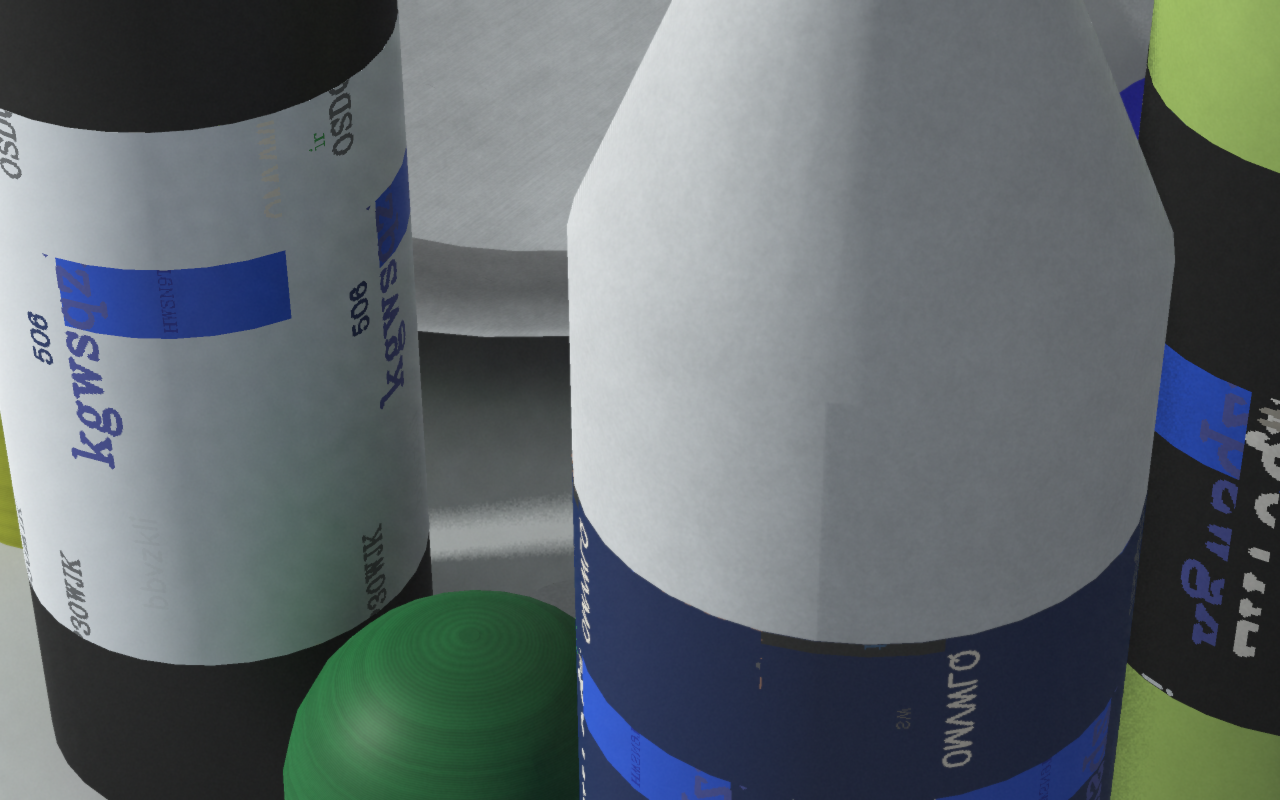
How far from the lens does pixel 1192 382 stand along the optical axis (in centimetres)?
47.5

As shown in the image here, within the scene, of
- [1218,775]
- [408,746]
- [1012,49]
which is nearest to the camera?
[1012,49]

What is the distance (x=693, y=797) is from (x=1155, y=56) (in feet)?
0.512

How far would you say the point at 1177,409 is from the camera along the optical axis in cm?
48.1

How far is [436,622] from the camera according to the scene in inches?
19.23

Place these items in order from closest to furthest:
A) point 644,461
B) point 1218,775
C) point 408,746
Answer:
1. point 644,461
2. point 408,746
3. point 1218,775

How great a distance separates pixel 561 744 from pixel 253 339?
0.084m

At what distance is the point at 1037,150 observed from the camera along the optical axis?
332 mm

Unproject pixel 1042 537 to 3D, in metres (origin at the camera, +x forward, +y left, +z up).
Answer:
(0.352, -0.049, -0.017)

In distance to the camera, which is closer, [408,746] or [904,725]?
[904,725]

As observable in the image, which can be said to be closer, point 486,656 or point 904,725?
point 904,725

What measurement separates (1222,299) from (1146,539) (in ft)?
0.183

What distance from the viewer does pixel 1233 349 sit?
18.33 inches

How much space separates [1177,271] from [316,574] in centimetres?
16.0

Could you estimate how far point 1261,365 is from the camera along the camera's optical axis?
463 millimetres

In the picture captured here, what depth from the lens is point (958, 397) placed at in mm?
334

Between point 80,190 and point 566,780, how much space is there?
124mm

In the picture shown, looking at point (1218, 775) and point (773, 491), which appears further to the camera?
point (1218, 775)

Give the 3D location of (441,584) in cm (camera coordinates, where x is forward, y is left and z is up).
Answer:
(60.1, 4.1, -3.8)

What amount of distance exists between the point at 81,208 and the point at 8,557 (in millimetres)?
163

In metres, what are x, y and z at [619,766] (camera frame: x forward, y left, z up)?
(0.389, 0.003, -0.049)

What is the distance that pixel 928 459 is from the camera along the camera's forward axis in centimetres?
33.8

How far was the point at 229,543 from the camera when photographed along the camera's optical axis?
504 millimetres
